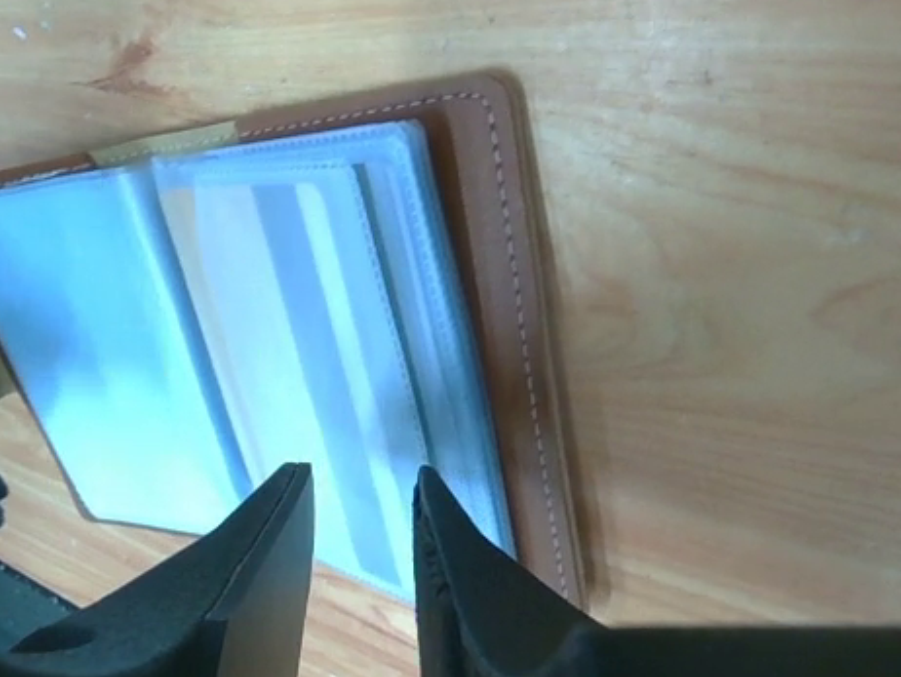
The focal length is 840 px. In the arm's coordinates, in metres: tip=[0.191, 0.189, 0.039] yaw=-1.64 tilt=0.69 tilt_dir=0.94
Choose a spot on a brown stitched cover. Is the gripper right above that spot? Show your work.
Brown stitched cover: at (469, 114)
Going straight down, the gripper lands at: (403, 444)
Offset right in the image ≈ 0.006 m
Offset up in the image ≈ 0.061 m
Image right, in the arm's axes = (cos(yaw), sin(yaw)) = (cos(-1.64), sin(-1.64)) = (-0.069, -0.998)
Image up, in the arm's axes = (-sin(yaw), cos(yaw)) = (0.998, -0.069)
Move = offset right × image right + offset up × image up = 0.006 × (-0.069, -0.998) + 0.061 × (0.998, -0.069) = (0.060, -0.010) m
Goal = tip + move = (0.191, 0.189) + (0.060, -0.010) = (0.251, 0.179) m
Distance to move = √(0.060² + (-0.010)²) = 0.061 m
Lined up (within 0.02 m)? 0.061 ≥ 0.02, so no
